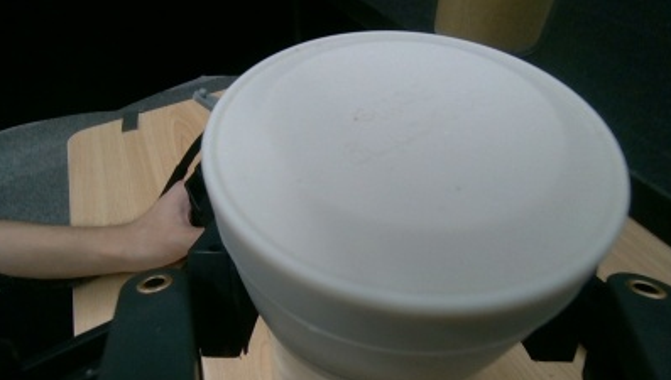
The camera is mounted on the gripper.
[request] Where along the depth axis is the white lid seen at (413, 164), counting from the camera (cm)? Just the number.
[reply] 6.3
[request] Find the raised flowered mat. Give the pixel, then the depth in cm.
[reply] Not found
